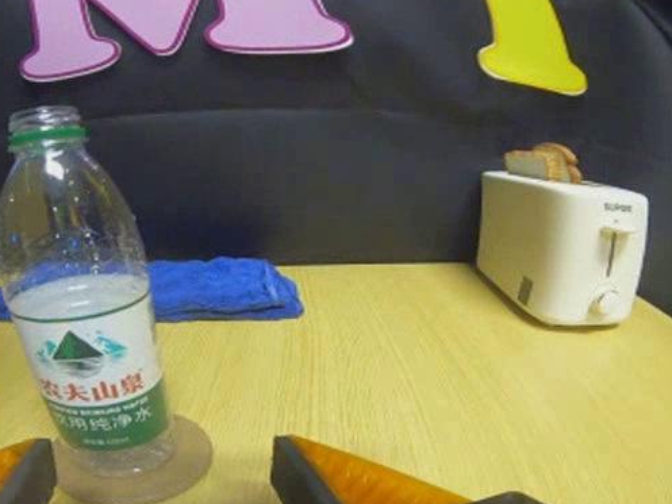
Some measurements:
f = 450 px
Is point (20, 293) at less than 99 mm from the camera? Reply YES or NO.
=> NO.
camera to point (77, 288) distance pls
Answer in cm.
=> About 14 cm.
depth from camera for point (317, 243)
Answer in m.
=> About 0.60 m.
